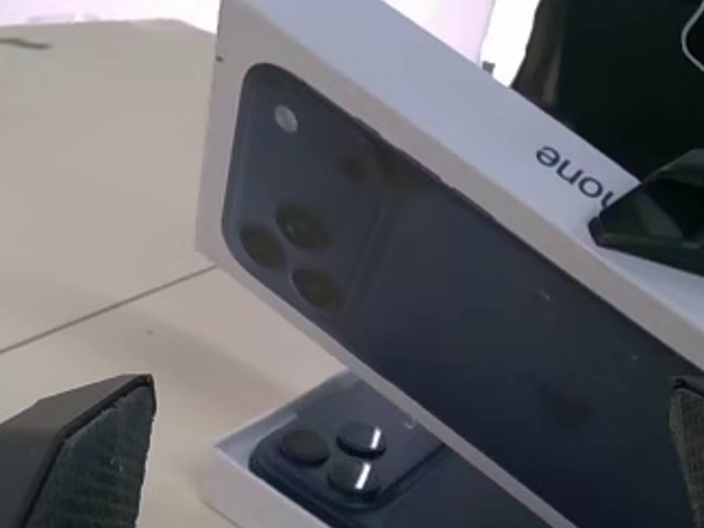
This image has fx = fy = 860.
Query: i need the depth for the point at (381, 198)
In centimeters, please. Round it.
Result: 18 centimeters.
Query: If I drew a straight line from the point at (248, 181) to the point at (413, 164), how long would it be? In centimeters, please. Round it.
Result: 5 centimeters.
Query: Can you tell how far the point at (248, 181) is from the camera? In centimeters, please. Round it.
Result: 20 centimeters.
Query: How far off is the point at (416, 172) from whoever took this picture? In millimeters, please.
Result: 174 millimeters.
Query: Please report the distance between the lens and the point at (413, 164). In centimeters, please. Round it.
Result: 17 centimeters.
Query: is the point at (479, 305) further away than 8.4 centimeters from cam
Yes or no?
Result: Yes.
